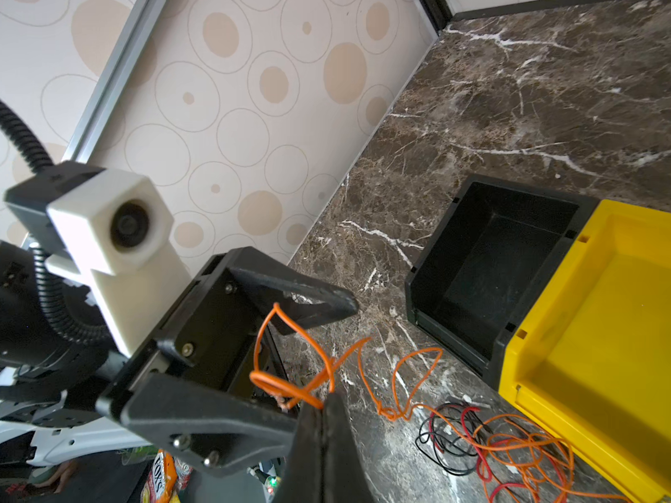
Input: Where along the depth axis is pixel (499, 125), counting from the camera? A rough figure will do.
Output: 16 inches.
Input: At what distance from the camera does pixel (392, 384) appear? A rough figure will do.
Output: 15 inches.
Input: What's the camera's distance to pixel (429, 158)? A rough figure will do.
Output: 19 inches.
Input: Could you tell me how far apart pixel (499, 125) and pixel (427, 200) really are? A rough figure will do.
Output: 5 inches.
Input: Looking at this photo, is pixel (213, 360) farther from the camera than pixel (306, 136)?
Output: No.
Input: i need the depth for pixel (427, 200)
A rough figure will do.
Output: 18 inches.
